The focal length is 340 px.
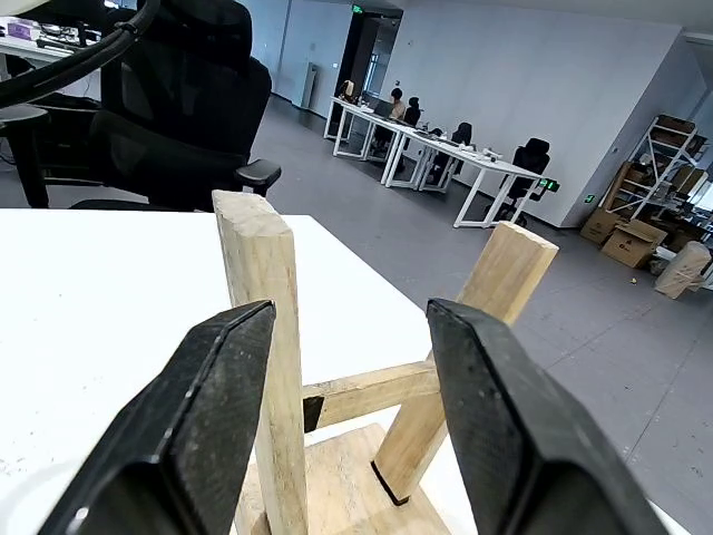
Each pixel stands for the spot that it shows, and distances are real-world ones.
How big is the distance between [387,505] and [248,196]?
26.5 centimetres

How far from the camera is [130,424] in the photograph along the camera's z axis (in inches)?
2.20

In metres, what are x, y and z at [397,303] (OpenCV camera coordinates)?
(0.075, 0.024, 0.570)

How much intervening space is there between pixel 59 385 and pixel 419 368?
31.3 cm

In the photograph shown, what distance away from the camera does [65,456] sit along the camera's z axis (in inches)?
9.77

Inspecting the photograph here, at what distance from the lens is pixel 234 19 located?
1.012m

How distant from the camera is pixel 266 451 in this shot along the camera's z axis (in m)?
0.147

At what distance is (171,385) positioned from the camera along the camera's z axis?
0.199 feet

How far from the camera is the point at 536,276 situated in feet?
0.515

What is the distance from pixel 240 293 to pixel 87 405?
0.267 meters

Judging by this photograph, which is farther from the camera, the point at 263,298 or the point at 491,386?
the point at 263,298

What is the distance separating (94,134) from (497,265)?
4.331ft

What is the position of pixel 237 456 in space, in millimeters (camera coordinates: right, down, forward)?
(-25, 36, 73)

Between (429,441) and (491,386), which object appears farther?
(429,441)

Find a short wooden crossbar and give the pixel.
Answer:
(373,392)

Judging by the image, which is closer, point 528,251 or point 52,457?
point 528,251

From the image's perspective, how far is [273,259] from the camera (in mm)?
112

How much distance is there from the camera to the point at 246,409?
3.13 inches
